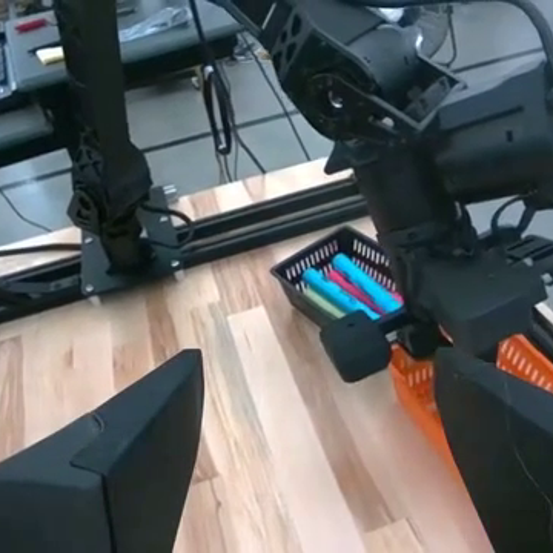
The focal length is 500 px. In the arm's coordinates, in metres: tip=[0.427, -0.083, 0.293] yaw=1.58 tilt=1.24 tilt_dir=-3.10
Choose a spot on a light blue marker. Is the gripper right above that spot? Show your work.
Light blue marker: at (315, 283)
Spot straight below the gripper: below the picture
Error right in the picture: about 0.012 m
Error up in the picture: about 0.340 m
Picture right, in the arm's axes = (cos(yaw), sin(yaw)) = (cos(1.58), sin(1.58)) = (-0.009, 1.000)
Picture up, in the arm's axes = (-sin(yaw), cos(yaw)) = (-1.000, -0.009)
Move = error right * picture right + error up * picture up = 0.012 * (-0.009, 1.000) + 0.340 * (-1.000, -0.009) = (-0.340, 0.009) m
New position = tip + move = (0.427, -0.083) + (-0.340, 0.009) = (0.087, -0.074) m
Distance to move = sqrt((-0.340)^2 + 0.009^2) = 0.340 m
Lined up (within 0.02 m)? 0.340 >= 0.02, so no
